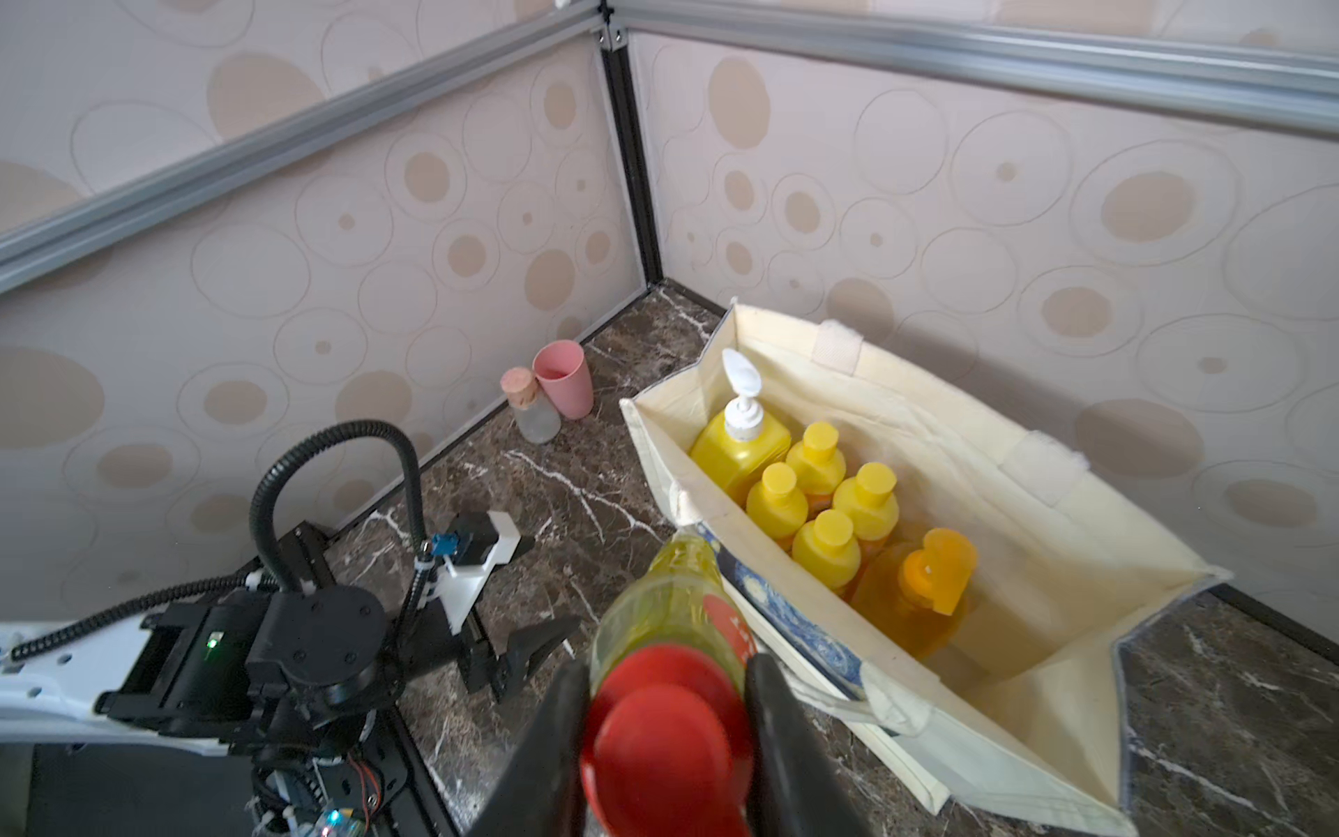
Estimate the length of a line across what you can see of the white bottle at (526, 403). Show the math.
Real span ≈ 12.1 cm
Edges: (507, 372), (550, 439)
Apparent span = √((550 − 507)² + (439 − 372)²) = 80 px
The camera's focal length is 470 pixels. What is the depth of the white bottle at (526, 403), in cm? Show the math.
Distance = focal length × real span ÷ apparent span = 470 × 12.1 ÷ 80 = 71.1 cm
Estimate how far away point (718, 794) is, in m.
0.071
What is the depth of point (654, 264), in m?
0.959
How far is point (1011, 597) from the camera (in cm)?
39.5
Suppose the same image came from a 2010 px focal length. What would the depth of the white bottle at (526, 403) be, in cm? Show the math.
Distance = focal length × real span ÷ apparent span = 2010 × 12.1 ÷ 80 = 304.0 cm
